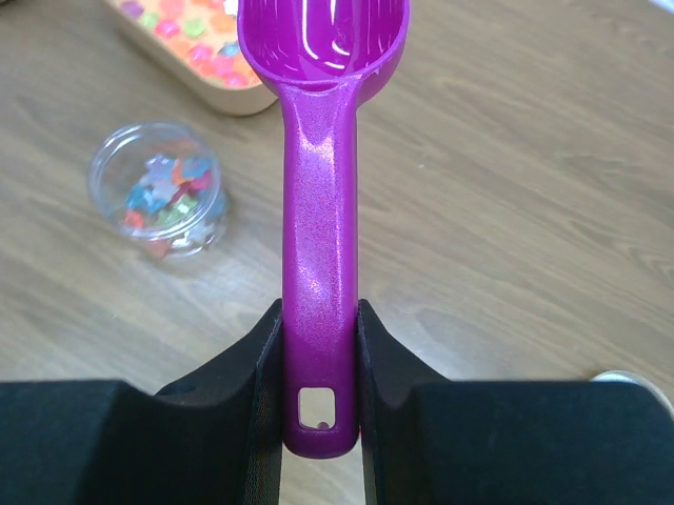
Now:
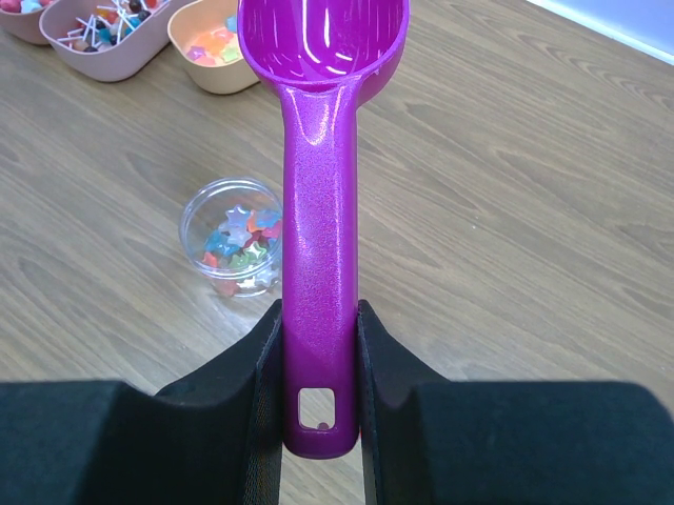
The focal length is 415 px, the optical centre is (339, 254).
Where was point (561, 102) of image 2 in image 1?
[508, 27]
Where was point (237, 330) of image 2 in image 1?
[173, 295]
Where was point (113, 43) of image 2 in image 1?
out of view
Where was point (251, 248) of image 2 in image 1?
[179, 203]
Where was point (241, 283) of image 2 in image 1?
[172, 242]
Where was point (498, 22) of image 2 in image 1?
out of view
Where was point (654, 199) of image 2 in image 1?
[599, 129]
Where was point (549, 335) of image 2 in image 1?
[499, 273]
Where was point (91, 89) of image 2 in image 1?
out of view
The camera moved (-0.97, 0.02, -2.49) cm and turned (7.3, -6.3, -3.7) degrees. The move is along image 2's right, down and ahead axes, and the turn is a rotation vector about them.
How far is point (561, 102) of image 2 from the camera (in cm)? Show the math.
Same point in image 1: (508, 27)
Lens distortion: small
Without the rotation = (508, 27) rotated by (-7.3, 6.3, 3.7) degrees = (565, 94)
Disparity in y = 94 - 102 = -8 px, too small to triangulate
Depth by eye ≈ 45.1 cm
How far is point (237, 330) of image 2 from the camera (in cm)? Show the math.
Same point in image 1: (173, 295)
Lens distortion: small
Without the rotation = (173, 295) rotated by (-7.3, 6.3, 3.7) degrees = (217, 338)
Disparity in x = 217 - 237 = -20 px
Pixels from centre = 217 - 339 = -122 px
Depth = (focal length × move right - pixels from centre × move ahead) / disparity = (415 × (-0.97) - (-122) × (-2.49)) / (-20) = (-402.55 - 303.78) / (-20) = -706.33 / (-20) = 35.3 cm
